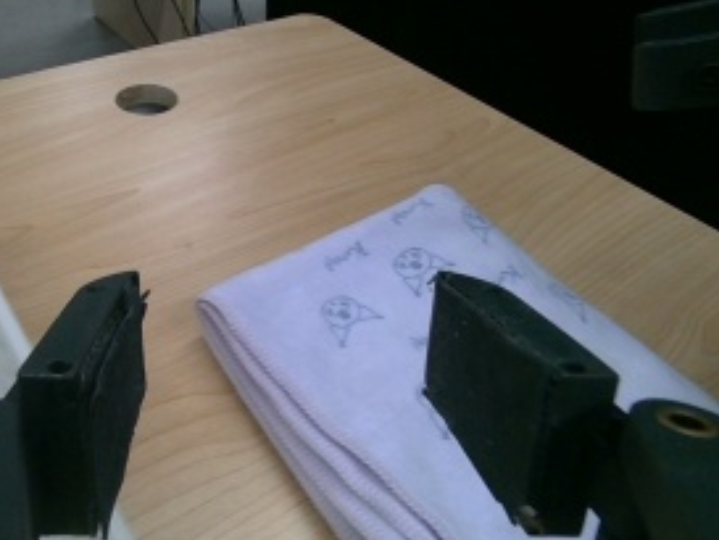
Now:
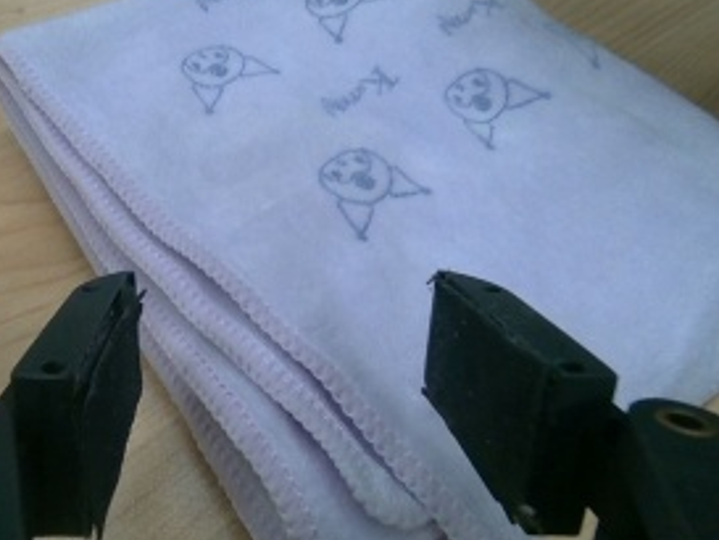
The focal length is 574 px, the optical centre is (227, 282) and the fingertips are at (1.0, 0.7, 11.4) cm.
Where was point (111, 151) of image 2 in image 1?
[290, 374]
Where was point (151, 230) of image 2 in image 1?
[322, 429]
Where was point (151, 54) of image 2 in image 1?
[302, 302]
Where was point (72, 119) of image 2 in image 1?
[264, 351]
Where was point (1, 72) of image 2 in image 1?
[212, 314]
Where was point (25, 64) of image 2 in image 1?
[230, 311]
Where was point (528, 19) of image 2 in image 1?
[539, 286]
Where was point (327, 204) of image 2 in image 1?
[424, 414]
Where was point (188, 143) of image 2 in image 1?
[333, 368]
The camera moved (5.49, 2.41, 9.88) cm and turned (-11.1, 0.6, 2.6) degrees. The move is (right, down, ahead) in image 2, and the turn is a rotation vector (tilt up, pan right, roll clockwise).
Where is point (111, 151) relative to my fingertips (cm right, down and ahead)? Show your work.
Match in image 1: (290, 374)
Lens distortion: small
Without the rotation = (290, 374) rotated by (11.1, -0.6, -2.6) degrees = (285, 259)
Disparity in x = 285 − 111 = 174 px
Pixels from centre = 285 − 227 = 58 px
Depth = (focal length × move right − pixels from centre × move ahead) / disparity = (574 × 5.49 − 58 × 9.88) / 174 = (3151.26 − 573.04) / 174 = 2578.22 / 174 = 14.8 cm
Right of the camera = (x − centre x) × depth / focal length = (111 − 227) × 14.8 / 574 = -3.0 cm
Down from the camera = (y − centre y) × depth / focal length = (151 − 282) × 14.8 / 574 = -3.4 cm
From the fingertips = (right, down, depth) − fingertips = (-3.0, -3.4, 14.8) − (1.0, 0.7, 11.4) = (-4.0, -4.1, 3.4) cm
Would the fingertips close on that exact spot? no
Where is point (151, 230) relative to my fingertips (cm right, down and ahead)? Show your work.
Match in image 1: (322, 429)
Lens distortion: small
Without the rotation = (322, 429) rotated by (11.1, -0.6, -2.6) degrees = (317, 310)
Disparity in x = 317 − 151 = 166 px
Pixels from centre = 317 − 227 = 90 px
Depth = (focal length × move right − pixels from centre × move ahead) / disparity = (574 × 5.49 − 90 × 9.88) / 166 = (3151.26 − 889.2) / 166 = 2262.06 / 166 = 13.6 cm
Right of the camera = (x − centre x) × depth / focal length = (151 − 227) × 13.6 / 574 = -1.8 cm
Down from the camera = (y − centre y) × depth / focal length = (230 − 282) × 13.6 / 574 = -1.2 cm
From the fingertips = (right, down, depth) − fingertips = (-1.8, -1.2, 13.6) − (1.0, 0.7, 11.4) = (-2.8, -1.9, 2.2) cm
Would the fingertips close on that exact spot? no
